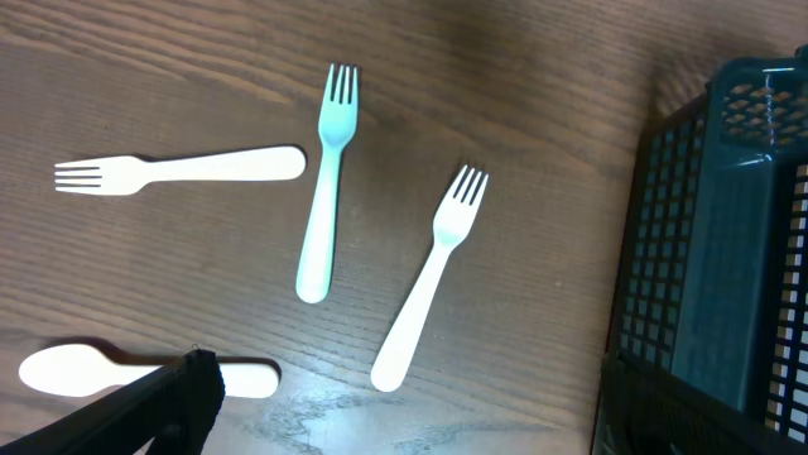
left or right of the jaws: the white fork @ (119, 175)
left

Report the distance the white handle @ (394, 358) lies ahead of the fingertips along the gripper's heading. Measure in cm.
14

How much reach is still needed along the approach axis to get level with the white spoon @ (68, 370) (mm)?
126

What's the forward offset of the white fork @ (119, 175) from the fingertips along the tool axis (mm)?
192

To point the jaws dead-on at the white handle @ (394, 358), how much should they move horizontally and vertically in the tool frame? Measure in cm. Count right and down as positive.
-1, 13

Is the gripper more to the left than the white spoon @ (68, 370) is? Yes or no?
No.

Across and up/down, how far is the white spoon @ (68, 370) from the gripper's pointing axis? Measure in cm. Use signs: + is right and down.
-22, 13

